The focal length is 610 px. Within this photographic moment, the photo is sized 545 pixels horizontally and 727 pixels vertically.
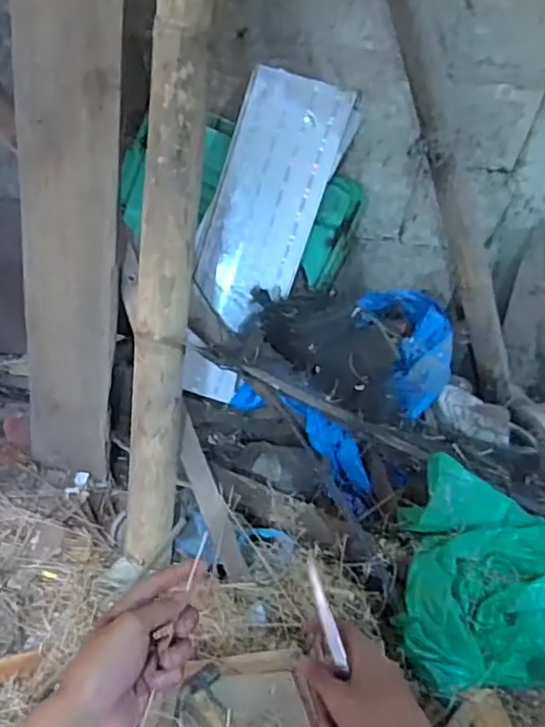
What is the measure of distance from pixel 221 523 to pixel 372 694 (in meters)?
0.61

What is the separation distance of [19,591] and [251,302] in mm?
741

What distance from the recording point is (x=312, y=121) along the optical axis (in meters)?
1.32

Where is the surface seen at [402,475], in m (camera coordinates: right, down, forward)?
(0.231, 0.219, 1.191)

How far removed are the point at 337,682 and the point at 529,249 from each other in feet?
3.96

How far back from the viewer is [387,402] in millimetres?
1175

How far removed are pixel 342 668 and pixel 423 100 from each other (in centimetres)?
105.5

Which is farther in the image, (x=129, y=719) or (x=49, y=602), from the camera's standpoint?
(x=49, y=602)

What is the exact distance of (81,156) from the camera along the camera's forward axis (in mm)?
970

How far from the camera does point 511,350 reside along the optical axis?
1.55 metres

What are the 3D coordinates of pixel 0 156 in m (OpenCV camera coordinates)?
(-0.632, -0.469, 1.360)

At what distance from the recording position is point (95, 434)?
46.99 inches

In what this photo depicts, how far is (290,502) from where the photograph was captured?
1.11 meters

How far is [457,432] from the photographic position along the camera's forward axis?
4.588ft

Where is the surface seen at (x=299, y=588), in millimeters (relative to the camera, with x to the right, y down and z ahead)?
(36, 374, 997)

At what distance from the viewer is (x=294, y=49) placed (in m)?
1.32

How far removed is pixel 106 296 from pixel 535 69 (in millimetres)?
983

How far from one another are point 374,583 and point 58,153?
0.87m

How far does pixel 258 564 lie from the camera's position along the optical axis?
103.5cm
